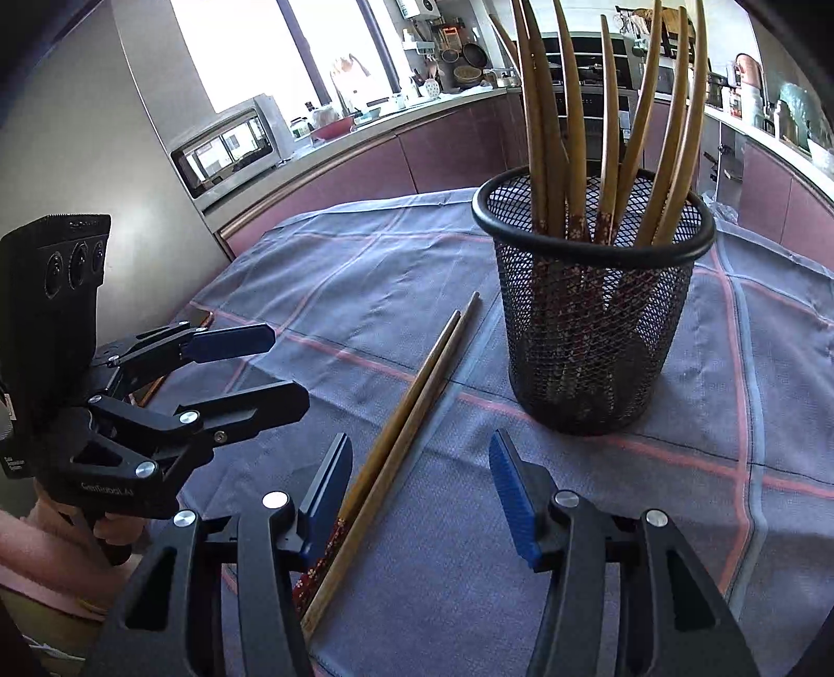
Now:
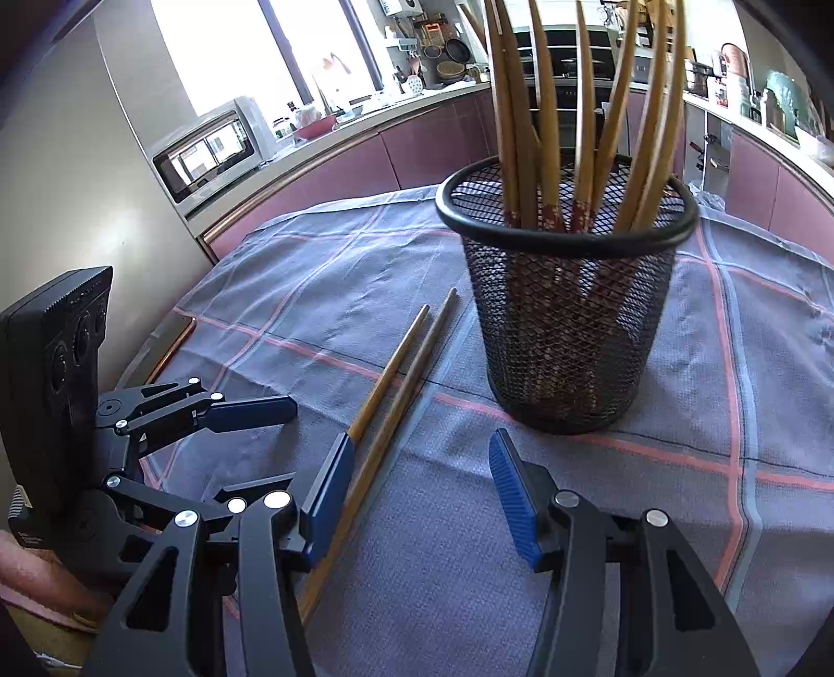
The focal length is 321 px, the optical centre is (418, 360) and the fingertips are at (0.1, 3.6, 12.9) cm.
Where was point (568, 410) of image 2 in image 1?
[587, 411]
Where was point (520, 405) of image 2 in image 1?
[542, 406]
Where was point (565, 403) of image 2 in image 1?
[585, 404]
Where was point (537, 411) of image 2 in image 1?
[558, 411]
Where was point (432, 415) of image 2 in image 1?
[455, 413]
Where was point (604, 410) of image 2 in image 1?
[621, 413]
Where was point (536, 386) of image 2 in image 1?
[559, 387]
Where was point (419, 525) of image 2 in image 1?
[441, 521]
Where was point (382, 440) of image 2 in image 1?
[406, 437]
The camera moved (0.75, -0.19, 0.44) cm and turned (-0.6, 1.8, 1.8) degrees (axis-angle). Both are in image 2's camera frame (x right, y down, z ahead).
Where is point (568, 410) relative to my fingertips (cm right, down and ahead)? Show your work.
Match in image 1: (587, 411)
Lens distortion: too large to triangulate
Depth by eye ~ 11.7 cm
Right of the camera ~ 6.0 cm
Down from the camera ~ 2.0 cm
Offset = (right, down, depth) - fingertips = (6.0, 2.0, 11.7) - (0.1, 3.6, 12.9) = (5.9, -1.6, -1.2) cm
Would closing now pinch that exact spot? no
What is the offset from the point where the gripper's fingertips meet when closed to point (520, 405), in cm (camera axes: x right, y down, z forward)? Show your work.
Match in image 1: (542, 406)
Lens distortion: too large to triangulate
Depth by eye ~ 13.0 cm
Right of the camera ~ 4.3 cm
Down from the camera ~ 1.9 cm
Offset = (right, down, depth) - fingertips = (4.3, 1.9, 13.0) - (0.1, 3.6, 12.9) = (4.2, -1.7, 0.1) cm
Would closing now pinch that exact spot? maybe
